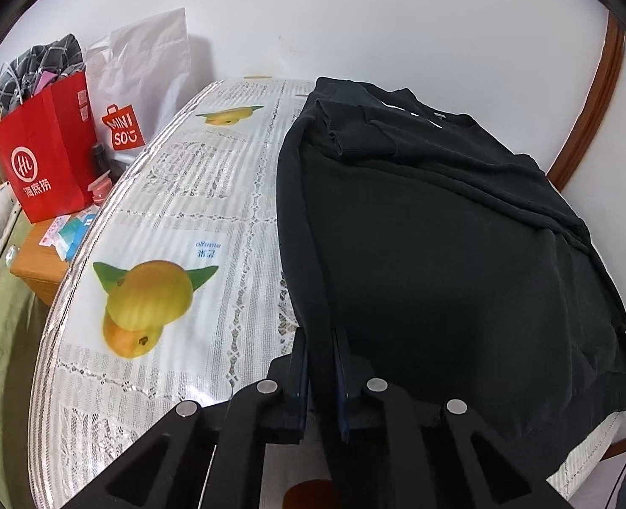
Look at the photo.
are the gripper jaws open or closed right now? slightly open
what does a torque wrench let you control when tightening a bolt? how much torque is applied
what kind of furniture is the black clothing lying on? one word table
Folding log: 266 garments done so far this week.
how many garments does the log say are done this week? The log says 266 garments are done.
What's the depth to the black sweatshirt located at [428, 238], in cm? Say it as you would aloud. Eighteen centimetres
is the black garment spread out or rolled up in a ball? spread out
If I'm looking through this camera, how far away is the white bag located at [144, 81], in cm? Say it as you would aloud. Thirty centimetres
